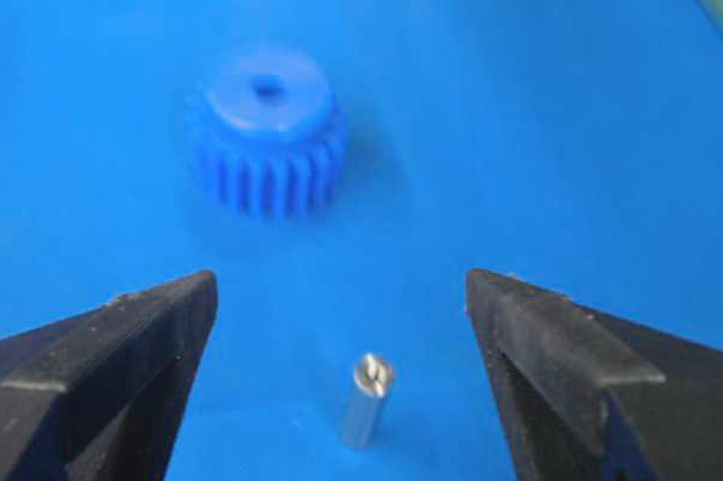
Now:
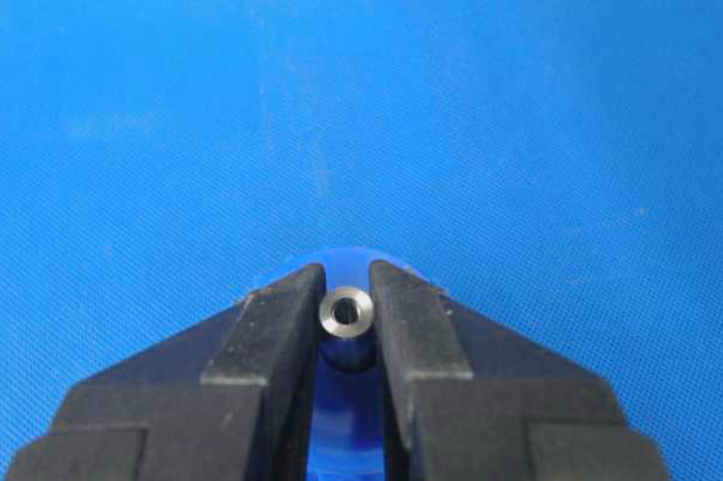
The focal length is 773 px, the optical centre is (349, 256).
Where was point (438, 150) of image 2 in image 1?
[337, 49]
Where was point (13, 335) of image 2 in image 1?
[66, 127]
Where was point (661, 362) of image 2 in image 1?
[465, 157]
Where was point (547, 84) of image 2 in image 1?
[411, 19]
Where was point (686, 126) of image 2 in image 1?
[498, 44]
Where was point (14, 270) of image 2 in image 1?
[67, 96]
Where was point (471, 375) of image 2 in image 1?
on the gripper
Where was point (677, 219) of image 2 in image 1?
[485, 89]
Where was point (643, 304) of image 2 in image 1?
[458, 129]
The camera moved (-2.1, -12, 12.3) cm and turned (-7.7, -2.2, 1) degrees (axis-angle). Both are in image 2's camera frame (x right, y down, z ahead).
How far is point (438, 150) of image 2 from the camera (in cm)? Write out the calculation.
Same point in image 1: (337, 49)
Lens distortion: small
Corrected for the turn = (337, 49) rotated by (7.7, 2.2, -1) degrees = (362, -67)
Parallax in y = -67 - 150 = -217 px
Pixels from centre = -67 - 256 = -323 px
Depth = (focal length × move down - pixels from centre × move ahead) / parallax = (773 × (-12) - (-323) × 12.3) / (-217) = (-9276 - (-3972.9)) / (-217) = -5303.1 / (-217) = 24.4 cm
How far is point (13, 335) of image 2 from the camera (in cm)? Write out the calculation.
Same point in image 1: (66, 127)
Lens distortion: small
Corrected for the turn = (66, 127) rotated by (7.7, 2.2, -1) degrees = (88, 25)
Parallax in y = 25 - 335 = -310 px
Pixels from centre = 25 - 256 = -231 px
Depth = (focal length × move down - pixels from centre × move ahead) / parallax = (773 × (-12) - (-231) × 12.3) / (-310) = (-9276 - (-2841.3)) / (-310) = -6434.7 / (-310) = 20.8 cm
